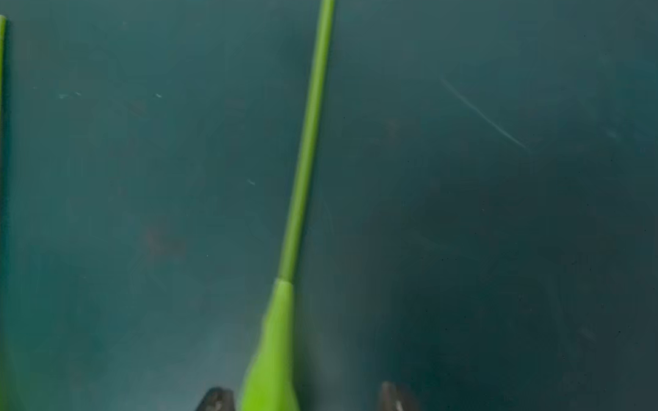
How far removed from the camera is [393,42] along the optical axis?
0.18 m

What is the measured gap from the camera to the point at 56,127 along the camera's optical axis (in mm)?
203

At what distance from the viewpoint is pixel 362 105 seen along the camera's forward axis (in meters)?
0.18

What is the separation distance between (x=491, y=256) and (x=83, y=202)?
0.606 ft

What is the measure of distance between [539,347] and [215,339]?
0.400ft

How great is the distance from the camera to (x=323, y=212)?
175 millimetres

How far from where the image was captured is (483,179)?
0.17 m

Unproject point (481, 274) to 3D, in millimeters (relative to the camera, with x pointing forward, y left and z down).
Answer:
(162, -56, 24)

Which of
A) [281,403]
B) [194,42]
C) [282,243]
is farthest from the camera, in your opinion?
[194,42]

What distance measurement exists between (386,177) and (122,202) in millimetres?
124

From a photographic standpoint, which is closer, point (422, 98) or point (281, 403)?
point (281, 403)

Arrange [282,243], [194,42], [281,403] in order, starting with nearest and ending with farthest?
[281,403] → [282,243] → [194,42]

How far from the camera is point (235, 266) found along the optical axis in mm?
175

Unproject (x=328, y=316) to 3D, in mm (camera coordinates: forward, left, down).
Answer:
(166, 1, 41)

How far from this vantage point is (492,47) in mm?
178

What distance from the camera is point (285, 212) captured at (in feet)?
0.58

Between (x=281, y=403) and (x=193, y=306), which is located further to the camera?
(x=193, y=306)

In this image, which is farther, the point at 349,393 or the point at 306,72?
the point at 306,72

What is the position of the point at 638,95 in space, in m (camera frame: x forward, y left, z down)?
(0.166, -0.117, -0.040)

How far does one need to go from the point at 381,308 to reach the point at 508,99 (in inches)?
3.70

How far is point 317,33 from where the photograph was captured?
0.19 meters

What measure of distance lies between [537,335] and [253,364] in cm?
10.4

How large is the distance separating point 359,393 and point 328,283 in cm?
3.9
